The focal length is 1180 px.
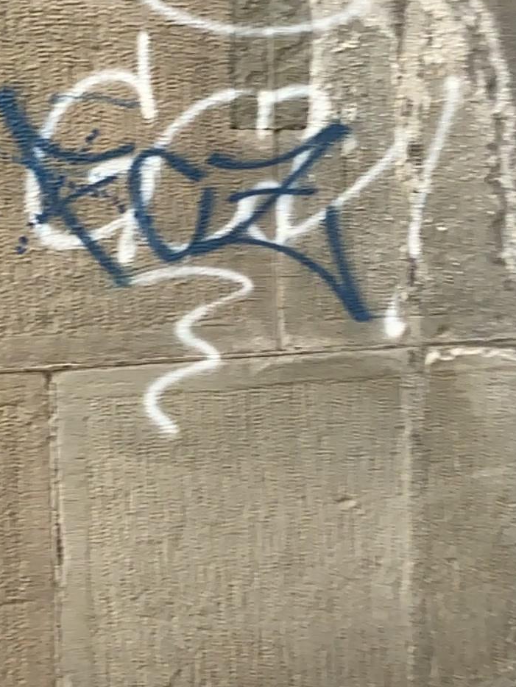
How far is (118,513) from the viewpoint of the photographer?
2481mm

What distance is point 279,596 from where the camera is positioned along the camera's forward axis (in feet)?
8.66

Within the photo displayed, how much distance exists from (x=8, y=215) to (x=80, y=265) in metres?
0.18

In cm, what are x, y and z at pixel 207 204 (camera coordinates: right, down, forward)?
(-11, -29, 248)

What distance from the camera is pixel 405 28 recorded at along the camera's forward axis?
8.60 feet

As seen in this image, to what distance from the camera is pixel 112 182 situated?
2.40m

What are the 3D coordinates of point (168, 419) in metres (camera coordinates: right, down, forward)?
(-0.19, 0.16, 2.50)

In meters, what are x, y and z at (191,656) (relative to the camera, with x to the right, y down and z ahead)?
(-0.15, 0.67, 2.58)

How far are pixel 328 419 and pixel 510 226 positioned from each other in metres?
0.63

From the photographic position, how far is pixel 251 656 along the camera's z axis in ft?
8.63

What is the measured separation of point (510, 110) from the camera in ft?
8.97

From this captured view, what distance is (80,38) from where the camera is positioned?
92.5 inches

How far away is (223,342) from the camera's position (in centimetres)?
253

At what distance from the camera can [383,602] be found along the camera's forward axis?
8.99 ft
